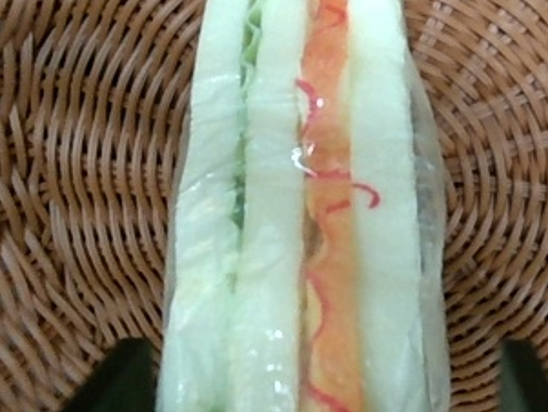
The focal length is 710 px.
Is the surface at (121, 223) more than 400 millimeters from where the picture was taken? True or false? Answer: False.
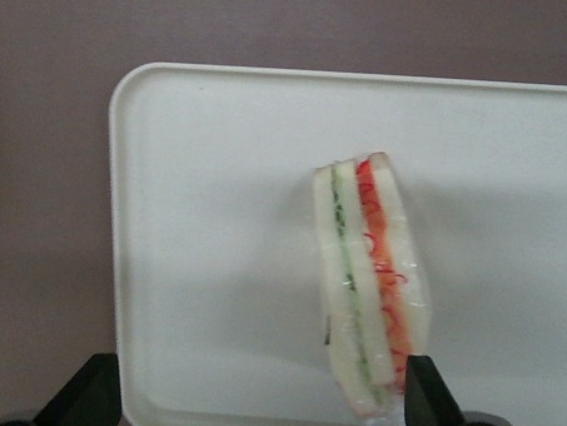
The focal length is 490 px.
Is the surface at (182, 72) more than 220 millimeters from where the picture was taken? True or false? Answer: True.
